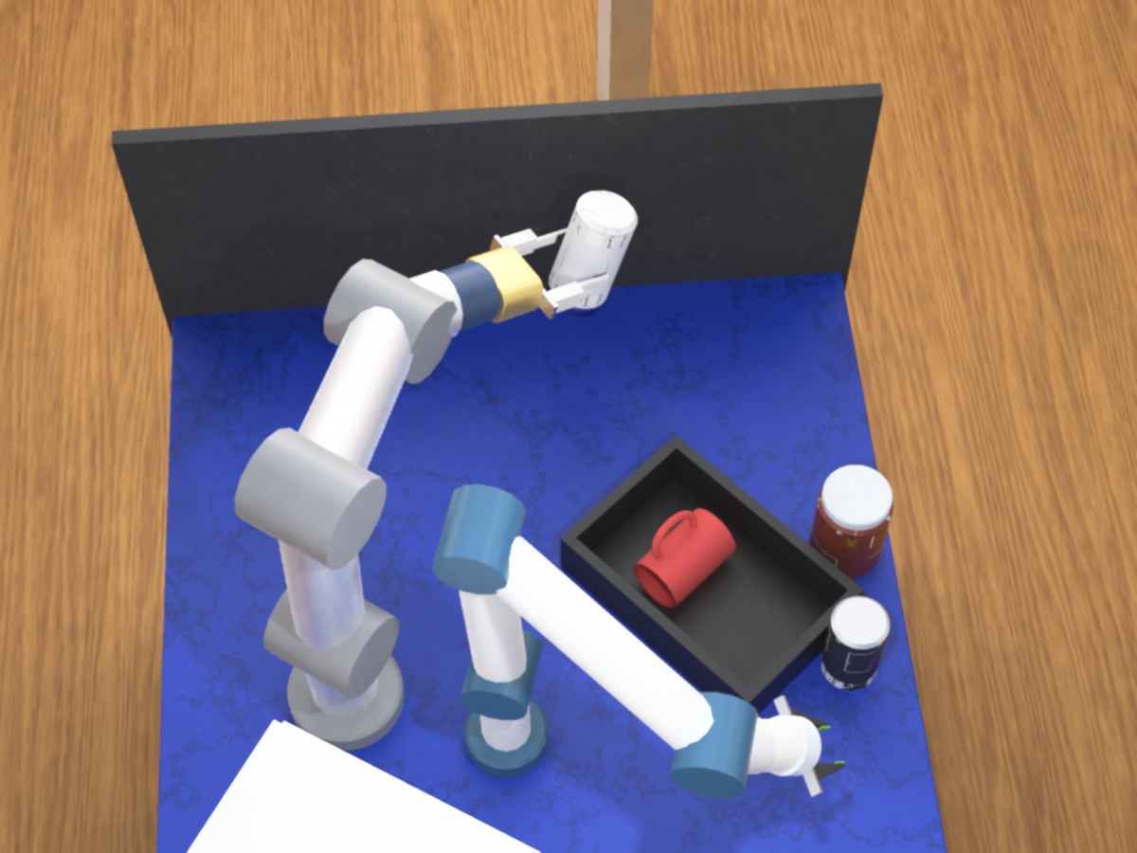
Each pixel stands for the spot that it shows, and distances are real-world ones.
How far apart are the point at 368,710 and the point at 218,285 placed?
619mm

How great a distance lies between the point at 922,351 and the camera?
343.6 centimetres

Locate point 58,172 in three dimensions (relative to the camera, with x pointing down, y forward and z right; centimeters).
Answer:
(-46.1, 364.6, -92.7)

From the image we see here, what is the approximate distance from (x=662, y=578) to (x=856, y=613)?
232 mm

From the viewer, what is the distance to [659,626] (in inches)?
91.16

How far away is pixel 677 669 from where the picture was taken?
236.1 centimetres

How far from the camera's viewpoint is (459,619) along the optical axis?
2.400 meters

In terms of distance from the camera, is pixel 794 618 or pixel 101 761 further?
pixel 101 761

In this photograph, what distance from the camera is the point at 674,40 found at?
380.6 cm

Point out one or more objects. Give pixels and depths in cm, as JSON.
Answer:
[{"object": "can", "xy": [855, 643], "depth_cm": 224.7}]

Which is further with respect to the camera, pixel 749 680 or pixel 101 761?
pixel 101 761

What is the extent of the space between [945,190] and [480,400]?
1.375 metres

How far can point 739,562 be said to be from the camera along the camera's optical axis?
2.435m

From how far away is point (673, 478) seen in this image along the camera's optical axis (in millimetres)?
2496

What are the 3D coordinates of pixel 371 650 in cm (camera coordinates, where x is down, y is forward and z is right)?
(24.2, 216.7, -21.2)

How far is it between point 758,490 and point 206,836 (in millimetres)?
989

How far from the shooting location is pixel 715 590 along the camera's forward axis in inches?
95.07

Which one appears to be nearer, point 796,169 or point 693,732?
point 693,732
